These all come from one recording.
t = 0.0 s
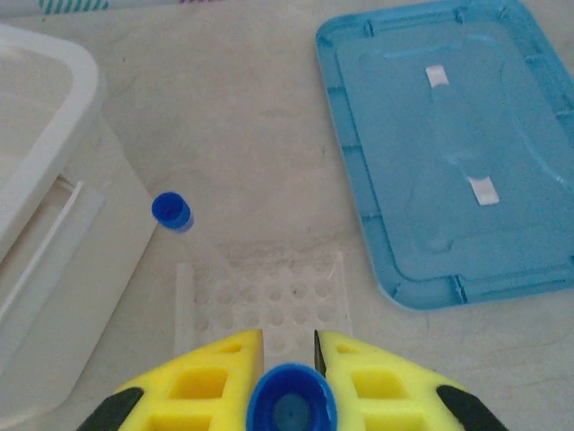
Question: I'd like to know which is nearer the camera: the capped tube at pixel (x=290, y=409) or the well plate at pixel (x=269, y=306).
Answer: capped tube

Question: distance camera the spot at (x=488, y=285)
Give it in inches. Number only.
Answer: 11.5

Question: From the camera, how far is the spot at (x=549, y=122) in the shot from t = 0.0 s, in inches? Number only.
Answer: 13.7

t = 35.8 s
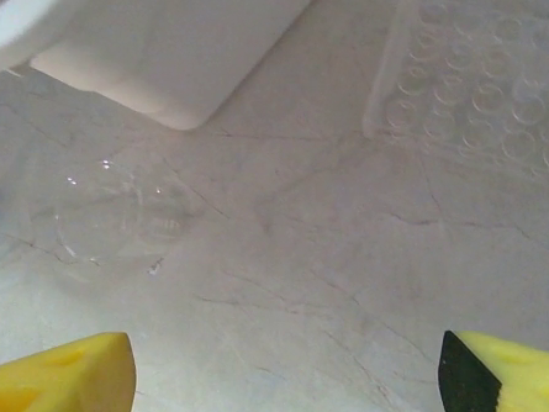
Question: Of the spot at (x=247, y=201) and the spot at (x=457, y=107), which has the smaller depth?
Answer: spot at (x=457, y=107)

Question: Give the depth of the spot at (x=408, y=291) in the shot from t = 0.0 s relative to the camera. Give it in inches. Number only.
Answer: 11.6

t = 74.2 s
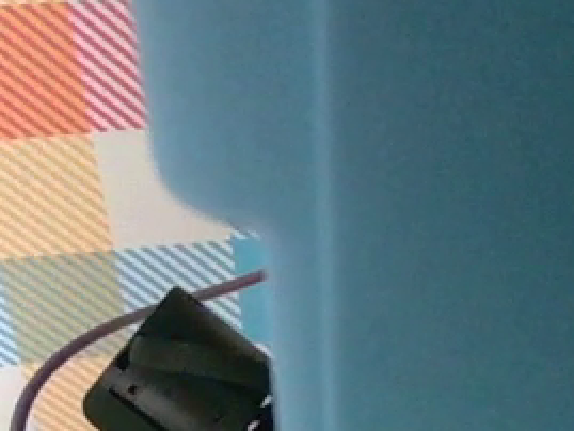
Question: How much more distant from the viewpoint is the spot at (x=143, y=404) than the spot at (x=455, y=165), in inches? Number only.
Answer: 12.7

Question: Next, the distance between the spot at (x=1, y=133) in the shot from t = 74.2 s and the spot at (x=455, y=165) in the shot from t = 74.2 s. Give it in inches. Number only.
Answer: 24.2

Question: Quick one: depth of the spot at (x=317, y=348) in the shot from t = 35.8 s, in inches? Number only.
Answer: 10.6

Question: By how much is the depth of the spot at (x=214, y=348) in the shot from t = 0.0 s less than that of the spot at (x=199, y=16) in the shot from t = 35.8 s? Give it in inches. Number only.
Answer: 5.0

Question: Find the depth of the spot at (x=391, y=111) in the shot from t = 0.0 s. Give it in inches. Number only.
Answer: 14.3

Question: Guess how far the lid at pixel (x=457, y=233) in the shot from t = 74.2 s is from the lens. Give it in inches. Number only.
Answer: 1.6

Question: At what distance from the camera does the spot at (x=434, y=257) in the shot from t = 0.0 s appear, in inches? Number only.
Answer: 11.9

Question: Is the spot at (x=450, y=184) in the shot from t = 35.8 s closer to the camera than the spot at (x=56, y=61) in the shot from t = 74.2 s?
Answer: yes

